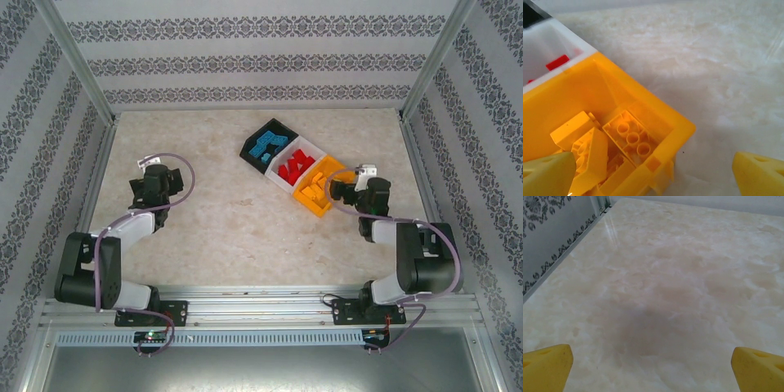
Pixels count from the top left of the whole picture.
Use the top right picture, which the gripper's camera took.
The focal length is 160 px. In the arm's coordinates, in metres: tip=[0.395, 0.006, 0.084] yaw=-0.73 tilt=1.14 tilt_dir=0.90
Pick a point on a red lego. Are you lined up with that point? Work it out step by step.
Red lego: at (557, 62)
Going straight down, the gripper lands at: (654, 161)
Error right in the image ≈ -0.144 m
Error up in the image ≈ 0.155 m
Image right, in the arm's axes = (cos(yaw), sin(yaw)) = (cos(-0.73), sin(-0.73)) = (0.745, -0.667)
Image up, in the arm's axes = (-sin(yaw), cos(yaw)) = (0.667, 0.745)
Move = error right · image right + error up · image up = -0.144 · (0.745, -0.667) + 0.155 · (0.667, 0.745) = (-0.004, 0.212) m
Target = tip + move = (0.395, 0.006) + (-0.004, 0.212) = (0.391, 0.218) m
Distance to move = √((-0.004)² + 0.212²) = 0.212 m
Lined up (within 0.02 m)? 0.212 ≥ 0.02, so no
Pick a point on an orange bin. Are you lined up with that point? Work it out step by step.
Orange bin: at (572, 90)
Going straight down, the gripper lands at: (654, 161)
Error right in the image ≈ -0.080 m
Error up in the image ≈ 0.072 m
Image right, in the arm's axes = (cos(yaw), sin(yaw)) = (cos(-0.73), sin(-0.73)) = (0.745, -0.667)
Image up, in the arm's axes = (-sin(yaw), cos(yaw)) = (0.667, 0.745)
Move = error right · image right + error up · image up = -0.080 · (0.745, -0.667) + 0.072 · (0.667, 0.745) = (-0.012, 0.107) m
Target = tip + move = (0.395, 0.006) + (-0.012, 0.107) = (0.383, 0.113) m
Distance to move = √((-0.012)² + 0.107²) = 0.108 m
Lined up (within 0.02 m)? 0.108 ≥ 0.02, so no
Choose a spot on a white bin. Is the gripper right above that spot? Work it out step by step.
White bin: at (547, 45)
Going straight down, the gripper lands at: (654, 161)
Error right in the image ≈ -0.151 m
Error up in the image ≈ 0.167 m
Image right, in the arm's axes = (cos(yaw), sin(yaw)) = (cos(-0.73), sin(-0.73)) = (0.745, -0.667)
Image up, in the arm's axes = (-sin(yaw), cos(yaw)) = (0.667, 0.745)
Move = error right · image right + error up · image up = -0.151 · (0.745, -0.667) + 0.167 · (0.667, 0.745) = (-0.001, 0.225) m
Target = tip + move = (0.395, 0.006) + (-0.001, 0.225) = (0.394, 0.231) m
Distance to move = √((-0.001)² + 0.225²) = 0.225 m
Lined up (within 0.02 m)? 0.225 ≥ 0.02, so no
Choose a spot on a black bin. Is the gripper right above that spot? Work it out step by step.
Black bin: at (531, 13)
Going straight down, the gripper lands at: (654, 161)
Error right in the image ≈ -0.208 m
Error up in the image ≈ 0.249 m
Image right, in the arm's axes = (cos(yaw), sin(yaw)) = (cos(-0.73), sin(-0.73)) = (0.745, -0.667)
Image up, in the arm's axes = (-sin(yaw), cos(yaw)) = (0.667, 0.745)
Move = error right · image right + error up · image up = -0.208 · (0.745, -0.667) + 0.249 · (0.667, 0.745) = (0.011, 0.324) m
Target = tip + move = (0.395, 0.006) + (0.011, 0.324) = (0.406, 0.330) m
Distance to move = √(0.011² + 0.324²) = 0.324 m
Lined up (within 0.02 m)? 0.324 ≥ 0.02, so no
